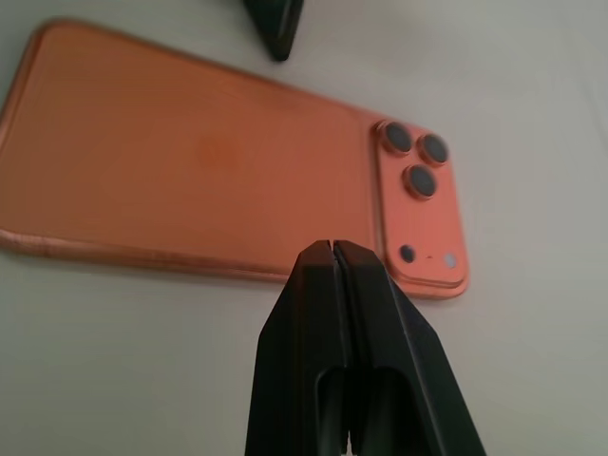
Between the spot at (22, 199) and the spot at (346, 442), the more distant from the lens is the spot at (22, 199).
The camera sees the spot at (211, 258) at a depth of 0.12 m.
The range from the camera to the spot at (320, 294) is 0.07 m.
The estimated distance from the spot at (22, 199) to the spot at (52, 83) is 0.04 m.
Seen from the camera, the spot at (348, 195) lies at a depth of 0.15 m.
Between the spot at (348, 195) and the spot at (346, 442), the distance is 0.10 m.
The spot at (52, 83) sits 0.11 m from the camera.
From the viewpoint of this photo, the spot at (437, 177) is 0.17 m away.
